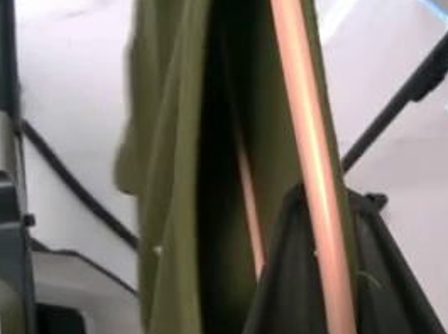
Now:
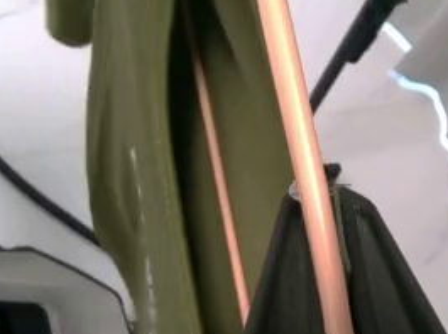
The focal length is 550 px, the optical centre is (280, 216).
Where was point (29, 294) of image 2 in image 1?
[69, 298]
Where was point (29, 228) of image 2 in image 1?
[76, 231]
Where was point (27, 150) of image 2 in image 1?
[81, 150]
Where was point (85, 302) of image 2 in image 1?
[122, 313]
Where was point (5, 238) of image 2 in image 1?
[52, 239]
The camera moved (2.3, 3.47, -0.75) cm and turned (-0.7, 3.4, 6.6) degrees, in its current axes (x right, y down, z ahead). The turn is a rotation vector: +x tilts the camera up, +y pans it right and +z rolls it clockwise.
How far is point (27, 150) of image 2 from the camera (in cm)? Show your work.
Match in image 1: (81, 150)
Lens distortion: small
With the camera's turn undone = (81, 150) rotated by (0.7, -3.4, -6.6) degrees = (36, 167)
Shift in y = 167 − 150 = 17 px
Pixels from centre = 167 − 216 = -49 px
Depth = (focal length × move down − pixels from centre × move ahead) / shift = (550 × 3.47 − (-49) × (-0.75)) / 17 = (1908.5 − 36.75) / 17 = 1871.75 / 17 = 110.1 cm
